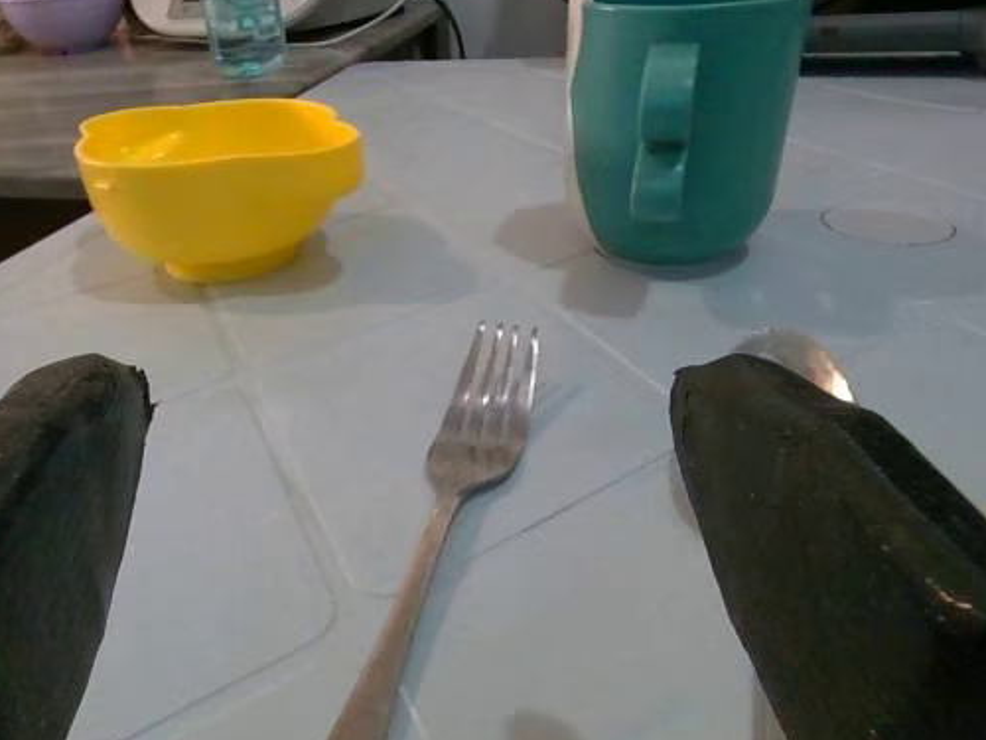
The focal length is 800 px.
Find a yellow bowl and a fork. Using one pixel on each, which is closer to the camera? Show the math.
Yellow bowl: pixel (215, 190), depth ≈ 28.8 cm
Fork: pixel (478, 446), depth ≈ 21.2 cm
Depths: 21.2 < 28.8
Answer: fork
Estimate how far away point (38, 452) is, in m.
0.070
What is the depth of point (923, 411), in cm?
21.7
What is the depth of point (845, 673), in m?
0.068
